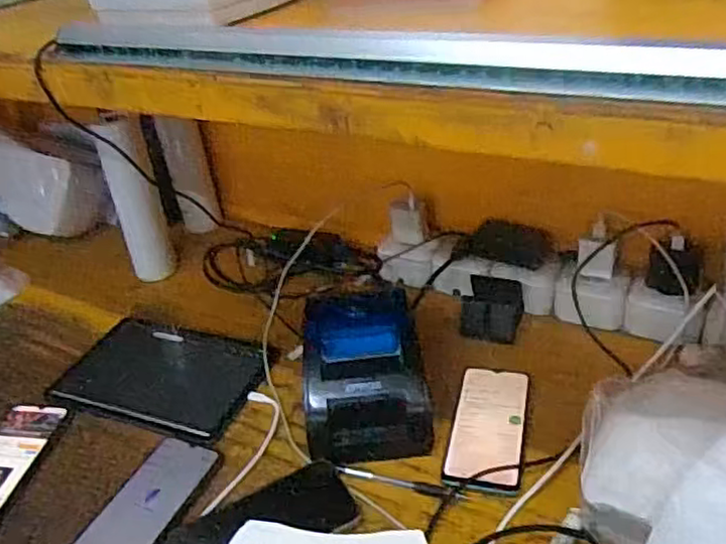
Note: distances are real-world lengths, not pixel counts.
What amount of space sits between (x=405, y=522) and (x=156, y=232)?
593 millimetres

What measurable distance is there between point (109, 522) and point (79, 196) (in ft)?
2.01

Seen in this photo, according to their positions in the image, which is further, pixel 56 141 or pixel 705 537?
pixel 56 141

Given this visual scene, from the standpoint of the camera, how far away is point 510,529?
59.5cm

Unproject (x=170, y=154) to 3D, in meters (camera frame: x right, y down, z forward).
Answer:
(-0.307, -0.188, 1.045)

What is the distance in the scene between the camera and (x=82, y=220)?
108.9 centimetres

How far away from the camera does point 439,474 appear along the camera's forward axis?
25.60 inches

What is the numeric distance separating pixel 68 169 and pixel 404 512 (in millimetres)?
761

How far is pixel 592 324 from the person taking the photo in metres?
0.80

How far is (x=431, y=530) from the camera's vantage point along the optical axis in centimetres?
60.2

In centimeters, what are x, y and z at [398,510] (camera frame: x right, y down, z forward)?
(3.2, 21.9, 61.8)

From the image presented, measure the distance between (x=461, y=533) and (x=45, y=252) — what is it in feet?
2.66

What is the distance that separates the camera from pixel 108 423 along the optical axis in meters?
0.74

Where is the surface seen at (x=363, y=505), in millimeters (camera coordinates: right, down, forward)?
(0, 216, 623)

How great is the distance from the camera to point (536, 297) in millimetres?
827

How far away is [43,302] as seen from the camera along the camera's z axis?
37.82 inches

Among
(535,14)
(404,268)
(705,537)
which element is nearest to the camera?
(705,537)

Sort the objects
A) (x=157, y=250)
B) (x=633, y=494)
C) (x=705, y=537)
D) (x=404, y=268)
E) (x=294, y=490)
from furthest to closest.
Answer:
(x=157, y=250), (x=404, y=268), (x=294, y=490), (x=633, y=494), (x=705, y=537)

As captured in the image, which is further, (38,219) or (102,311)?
(38,219)

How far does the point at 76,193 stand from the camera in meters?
1.06

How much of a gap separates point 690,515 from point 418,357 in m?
0.29

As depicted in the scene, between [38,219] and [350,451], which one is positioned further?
[38,219]

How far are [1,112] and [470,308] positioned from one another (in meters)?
0.86
